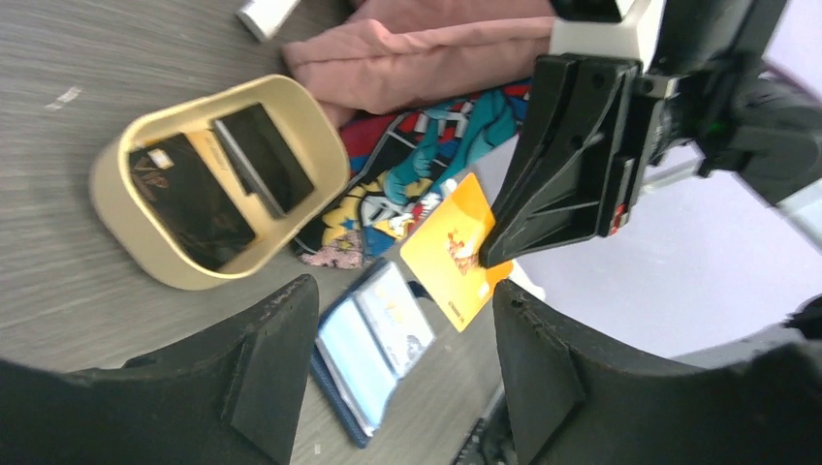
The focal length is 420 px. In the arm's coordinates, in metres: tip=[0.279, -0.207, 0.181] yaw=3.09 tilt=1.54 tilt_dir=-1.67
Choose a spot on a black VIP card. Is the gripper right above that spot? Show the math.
Black VIP card: pixel (178, 186)
Where the gripper would land: (155, 374)
Offset right in the picture ~ -0.032 m (measured in the arm's xy plane; from this camera angle, the point appears right of the landing spot)
Offset up in the picture ~ 0.105 m
Picture right, in the arm's axes = (cos(yaw), sin(yaw)) = (cos(3.09), sin(3.09)) = (-0.999, 0.052)
Picture up, in the arm's axes = (-sin(yaw), cos(yaw)) = (-0.052, -0.999)
Move = offset right * picture right + offset up * picture up = -0.032 * (-0.999, 0.052) + 0.105 * (-0.052, -0.999) = (0.027, -0.107) m
Target = tip + move = (0.279, -0.207) + (0.027, -0.107) = (0.306, -0.314) m
Distance to move = sqrt(0.027**2 + (-0.107)**2) = 0.110 m
Lined up (within 0.02 m)? 0.110 >= 0.02, so no
